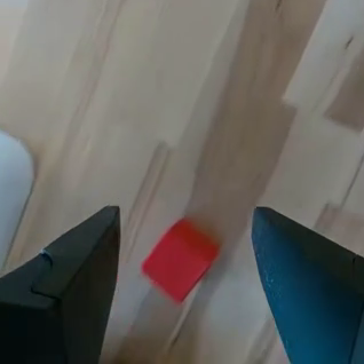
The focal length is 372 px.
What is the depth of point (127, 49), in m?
0.231
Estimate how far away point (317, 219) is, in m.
0.203
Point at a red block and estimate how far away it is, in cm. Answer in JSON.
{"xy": [179, 260], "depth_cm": 20.1}
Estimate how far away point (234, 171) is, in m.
0.215
